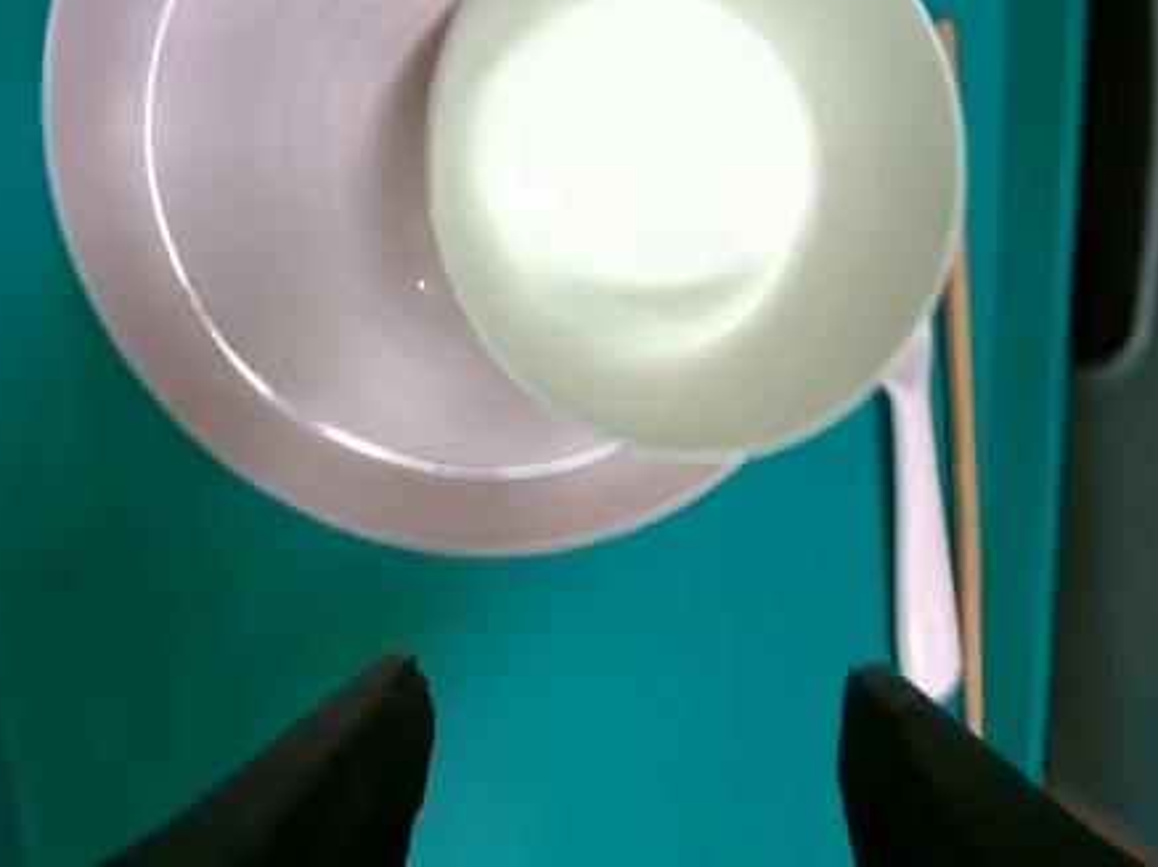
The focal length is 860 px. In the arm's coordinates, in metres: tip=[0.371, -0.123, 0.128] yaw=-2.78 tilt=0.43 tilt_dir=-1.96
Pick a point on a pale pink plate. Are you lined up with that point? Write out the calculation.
Pale pink plate: pixel (239, 285)
Going straight down, the gripper lands at: (481, 450)
Gap right in the image ≈ -0.055 m
Gap up in the image ≈ 0.041 m
Image right, in the arm's axes = (cos(yaw), sin(yaw)) = (cos(-2.78), sin(-2.78)) = (-0.935, -0.354)
Image up, in the arm's axes = (-sin(yaw), cos(yaw)) = (0.354, -0.935)
Move = gap right × image right + gap up × image up = -0.055 × (-0.935, -0.354) + 0.041 × (0.354, -0.935) = (0.066, -0.019) m
New position = tip + move = (0.371, -0.123) + (0.066, -0.019) = (0.437, -0.142) m
Distance to move = √(0.066² + (-0.019)²) = 0.069 m
Lined up (within 0.02 m)? 0.069 ≥ 0.02, so no
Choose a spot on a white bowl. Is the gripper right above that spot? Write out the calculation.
White bowl: pixel (692, 178)
Going straight down, the gripper lands at: (481, 450)
Gap right in the image ≈ 0.055 m
Gap up in the image ≈ 0.069 m
Image right, in the arm's axes = (cos(yaw), sin(yaw)) = (cos(-2.78), sin(-2.78)) = (-0.935, -0.354)
Image up, in the arm's axes = (-sin(yaw), cos(yaw)) = (0.354, -0.935)
Move = gap right × image right + gap up × image up = 0.055 × (-0.935, -0.354) + 0.069 × (0.354, -0.935) = (-0.027, -0.084) m
New position = tip + move = (0.371, -0.123) + (-0.027, -0.084) = (0.344, -0.207) m
Distance to move = √((-0.027)² + (-0.084)²) = 0.088 m
Lined up (within 0.02 m)? 0.088 ≥ 0.02, so no
